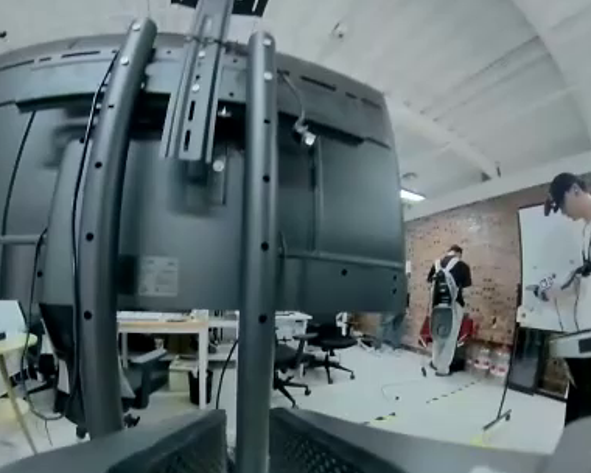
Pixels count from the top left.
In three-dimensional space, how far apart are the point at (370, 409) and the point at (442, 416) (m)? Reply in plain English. 0.64 m
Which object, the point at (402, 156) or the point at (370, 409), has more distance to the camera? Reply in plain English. That would be the point at (402, 156).
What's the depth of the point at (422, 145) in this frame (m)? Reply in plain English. Roughly 2.87 m from the viewpoint.
